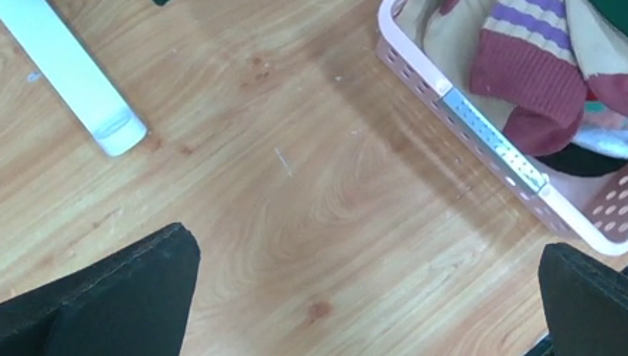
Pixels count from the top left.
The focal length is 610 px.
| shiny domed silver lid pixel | Not in this picture. |
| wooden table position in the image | (251, 178) |
